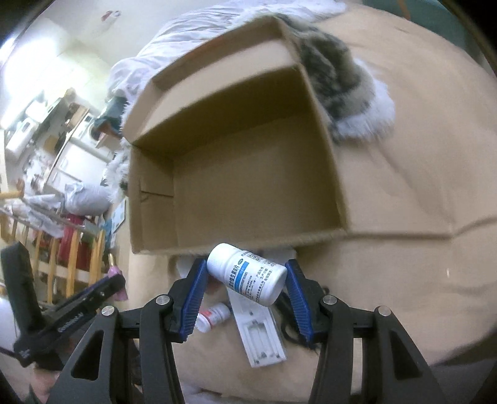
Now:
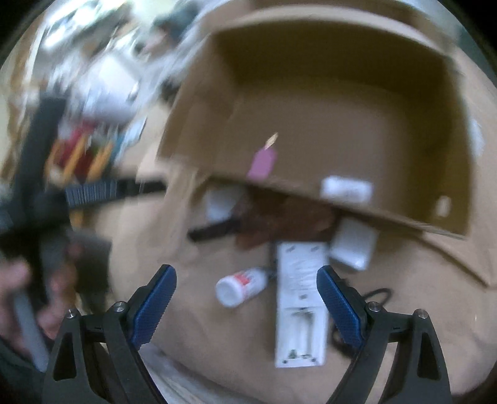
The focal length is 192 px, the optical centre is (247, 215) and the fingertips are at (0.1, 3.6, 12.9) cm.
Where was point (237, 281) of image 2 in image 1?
[201, 315]
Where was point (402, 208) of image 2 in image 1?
[312, 224]
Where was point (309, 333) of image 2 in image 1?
[267, 338]
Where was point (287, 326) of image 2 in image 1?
[248, 336]
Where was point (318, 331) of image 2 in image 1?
[272, 335]
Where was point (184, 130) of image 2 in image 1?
[142, 225]
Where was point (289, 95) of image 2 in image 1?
[210, 161]
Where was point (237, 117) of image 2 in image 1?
[181, 194]
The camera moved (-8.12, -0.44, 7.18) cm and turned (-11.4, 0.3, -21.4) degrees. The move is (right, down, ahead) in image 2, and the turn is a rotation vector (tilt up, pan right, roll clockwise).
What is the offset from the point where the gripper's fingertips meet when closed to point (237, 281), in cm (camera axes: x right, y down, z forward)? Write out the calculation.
Same point in image 1: (201, 315)
Lens distortion: too large to triangulate
Depth ~ 15.5 cm
Right of the camera ~ -0.8 cm
Down from the camera ~ 5.6 cm
From the fingertips = (right, down, depth) - fingertips = (-0.8, 5.6, 15.5) - (0.1, 3.6, 12.9) = (-0.9, 2.0, 2.6) cm
If I closed now, would that point be between the fingertips? no
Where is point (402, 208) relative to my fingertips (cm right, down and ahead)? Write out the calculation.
Same point in image 1: (312, 224)
Lens distortion: too large to triangulate
Depth ~ 16.1 cm
Right of the camera ~ 17.3 cm
Down from the camera ~ -0.7 cm
From the fingertips = (right, down, depth) - fingertips = (17.3, -0.7, 16.1) - (0.1, 3.6, 12.9) = (17.2, -4.3, 3.2) cm
If I closed now, would that point be between the fingertips? no
